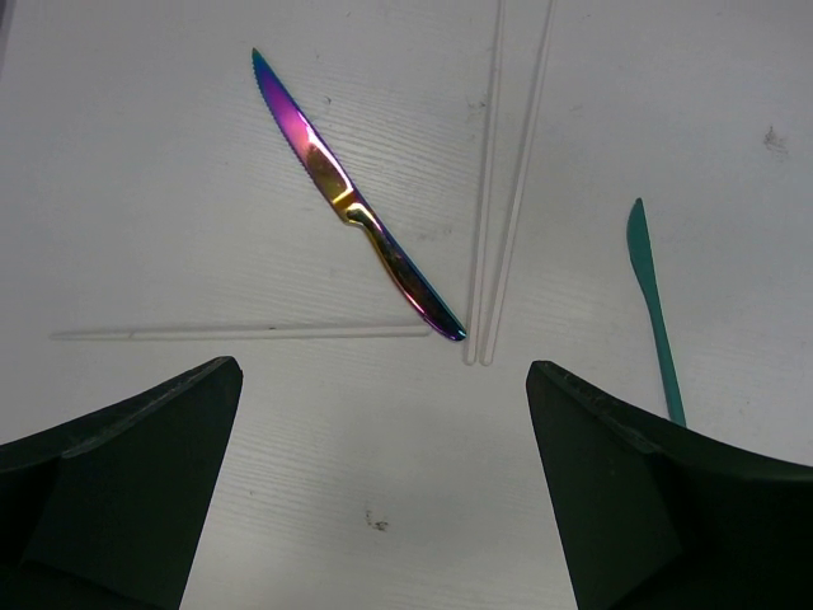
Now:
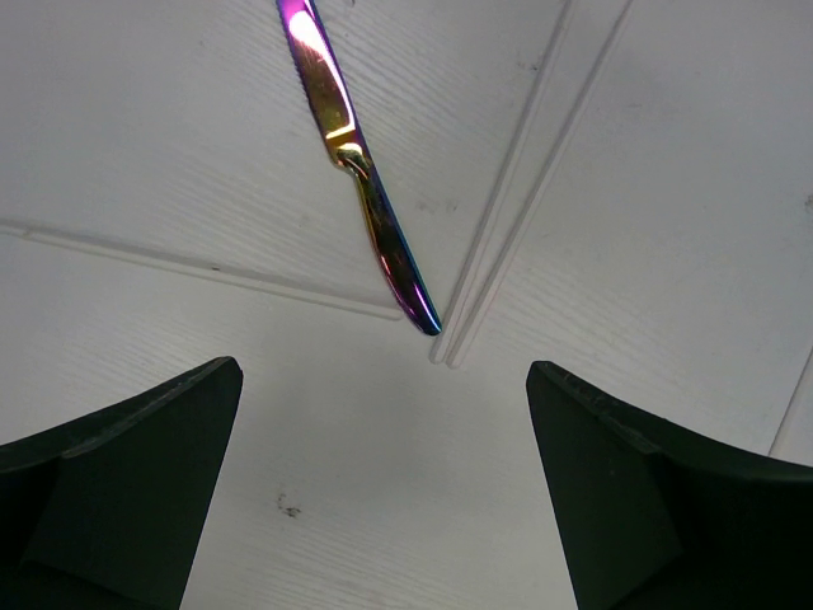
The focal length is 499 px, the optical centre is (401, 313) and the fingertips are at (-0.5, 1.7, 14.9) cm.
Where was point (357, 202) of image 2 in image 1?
[370, 247]
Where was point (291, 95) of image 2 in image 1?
[300, 181]
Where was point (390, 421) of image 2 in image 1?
[444, 424]
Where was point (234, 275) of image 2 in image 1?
[287, 329]
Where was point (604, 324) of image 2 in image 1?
[611, 296]
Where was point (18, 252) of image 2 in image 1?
[121, 351]
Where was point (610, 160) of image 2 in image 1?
[570, 158]
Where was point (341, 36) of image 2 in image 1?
[326, 127]
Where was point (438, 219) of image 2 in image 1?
[439, 243]
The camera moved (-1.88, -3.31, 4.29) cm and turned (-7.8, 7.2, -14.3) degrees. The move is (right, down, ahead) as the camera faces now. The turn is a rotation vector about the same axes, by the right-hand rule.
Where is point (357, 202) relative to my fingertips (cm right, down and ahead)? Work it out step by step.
Same point in image 1: (370, 247)
Lens distortion: small
Corrected for the turn = (370, 247) rotated by (7.8, -7.2, 14.3) degrees = (332, 161)
Parallax in y = 161 - 202 = -41 px
Pixels from centre = 161 - 313 = -152 px
Depth = (focal length * move down - pixels from centre * move ahead) / parallax = (499 * (-3.31) - (-152) * 4.29) / (-41) = (-1651.69 - (-652.08)) / (-41) = -999.61 / (-41) = 24.4 cm
Right of the camera = (x - centre x) * depth / focal length = (357 - 401) * 24.4 / 499 = -2.2 cm
Down from the camera = (y - centre y) * depth / focal length = (202 - 313) * 24.4 / 499 = -5.4 cm
From the fingertips = (right, down, depth) - fingertips = (-2.2, -5.4, 24.4) - (-0.5, 1.7, 14.9) = (-1.7, -7.1, 9.5) cm
Would the fingertips close on that exact spot? no
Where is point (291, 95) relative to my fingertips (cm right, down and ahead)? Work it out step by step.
Same point in image 1: (300, 181)
Lens distortion: small
Corrected for the turn = (300, 181) rotated by (7.8, -7.2, 14.3) degrees = (274, 69)
Parallax in y = 69 - 95 = -26 px
Pixels from centre = 69 - 313 = -244 px
Depth = (focal length * move down - pixels from centre * move ahead) / parallax = (499 * (-3.31) - (-244) * 4.29) / (-26) = (-1651.69 - (-1046.76)) / (-26) = -604.93 / (-26) = 23.3 cm
Right of the camera = (x - centre x) * depth / focal length = (291 - 401) * 23.3 / 499 = -5.1 cm
Down from the camera = (y - centre y) * depth / focal length = (95 - 313) * 23.3 / 499 = -10.2 cm
From the fingertips = (right, down, depth) - fingertips = (-5.1, -10.2, 23.3) - (-0.5, 1.7, 14.9) = (-4.6, -11.9, 8.4) cm
Would the fingertips close on that exact spot? no
